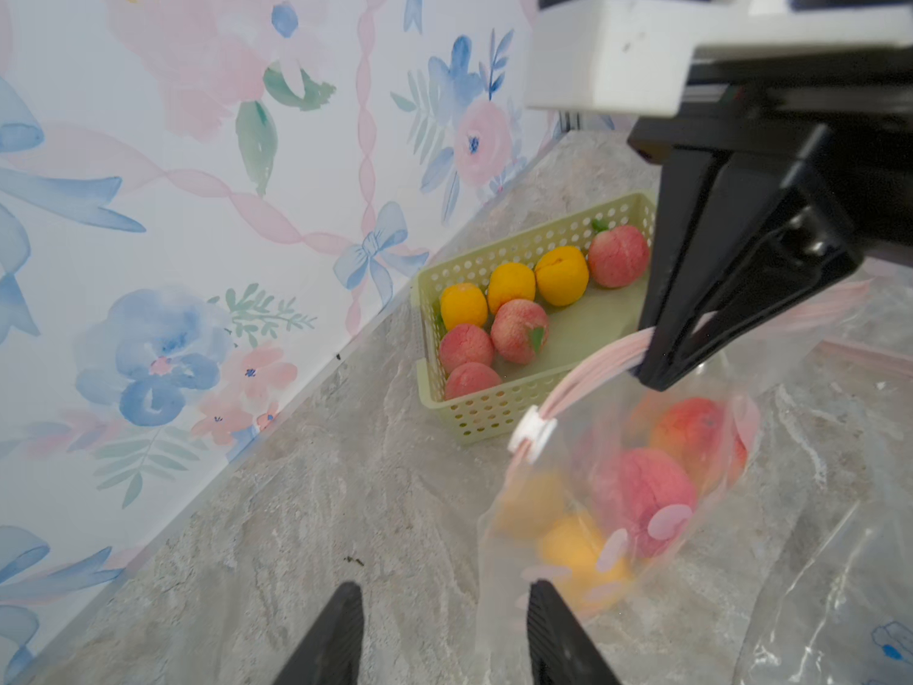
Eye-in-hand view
Query: How far should the hand move laterally to line up with the pink peach located at x=522, y=321 in cm?
Result: 8.1 centimeters to the right.
Query: the depth at the pink peach located at x=522, y=321 in cm?
Result: About 43.6 centimeters.
Query: What forward distance along the gripper's axis separates the fingertips from the pale green basket located at x=599, y=319 in cm?
Result: About 39.0 centimeters.
Query: What's the lateral misalignment of the pale green basket located at x=599, y=319 relative to the jaws in cm?
Result: 18.0 centimeters to the right.
